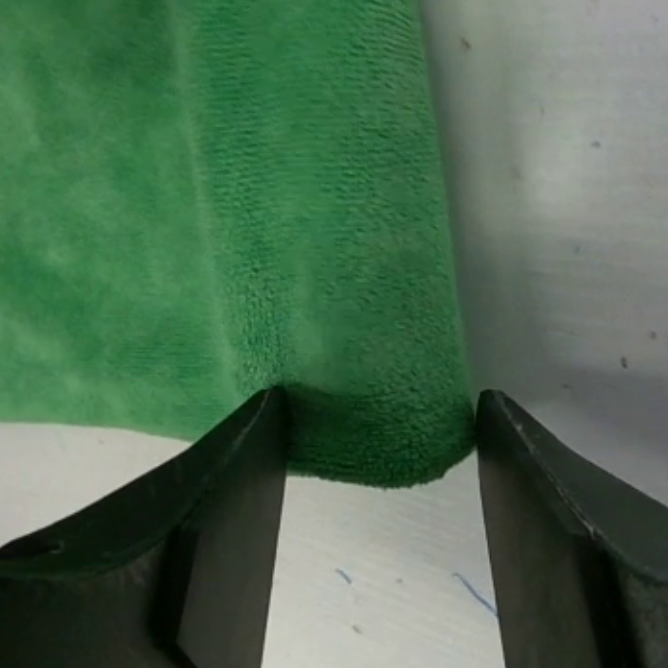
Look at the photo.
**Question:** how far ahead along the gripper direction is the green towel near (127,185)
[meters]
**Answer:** 0.071 m

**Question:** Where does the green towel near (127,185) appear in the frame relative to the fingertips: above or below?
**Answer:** above

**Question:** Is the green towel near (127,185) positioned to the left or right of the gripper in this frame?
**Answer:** left

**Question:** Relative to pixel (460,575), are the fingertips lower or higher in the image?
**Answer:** higher

